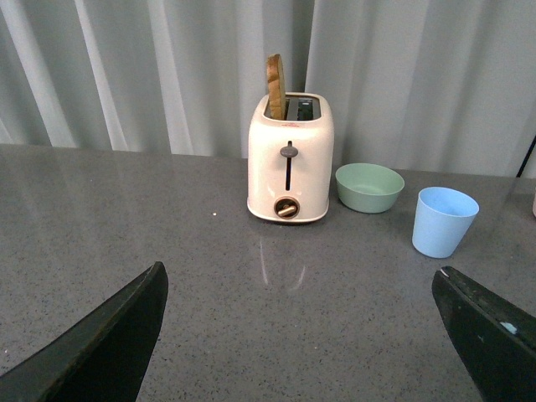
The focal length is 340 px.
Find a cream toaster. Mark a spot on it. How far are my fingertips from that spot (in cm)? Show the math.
Where the fingertips would meet: pixel (296, 276), depth: about 10.2 cm
Cream toaster: pixel (289, 150), depth: about 44.8 cm
Ahead = object depth - fingertip depth = 44.8 - 10.2 = 34.6 cm
Right of the fingertips: about 2.0 cm
Down from the fingertips: about -9.5 cm
Total distance = sqrt(ahead^2 + right^2 + down^2) = sqrt(34.6^2 + 2.0^2 + (-9.5)^2) = 35.9 cm
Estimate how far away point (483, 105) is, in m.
0.649
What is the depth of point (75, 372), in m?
0.061
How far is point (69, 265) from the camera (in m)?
0.461
